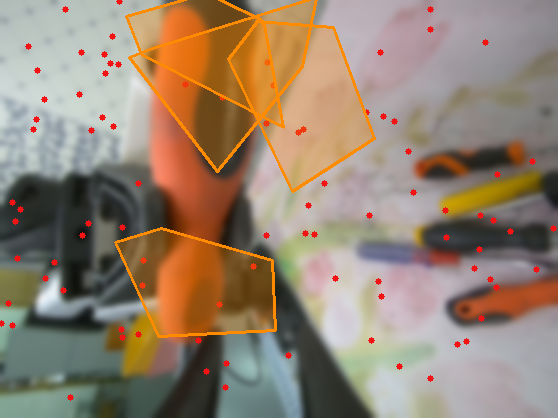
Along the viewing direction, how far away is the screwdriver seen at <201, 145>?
6.2 cm

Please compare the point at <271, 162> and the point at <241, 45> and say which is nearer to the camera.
the point at <241, 45>

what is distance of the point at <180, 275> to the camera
7.1 cm

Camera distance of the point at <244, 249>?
8.4 cm

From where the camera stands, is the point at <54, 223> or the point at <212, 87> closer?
the point at <212, 87>

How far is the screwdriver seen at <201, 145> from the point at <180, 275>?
3.8 cm

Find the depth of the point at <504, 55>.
24.9 cm

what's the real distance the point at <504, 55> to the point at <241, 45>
31.0 cm

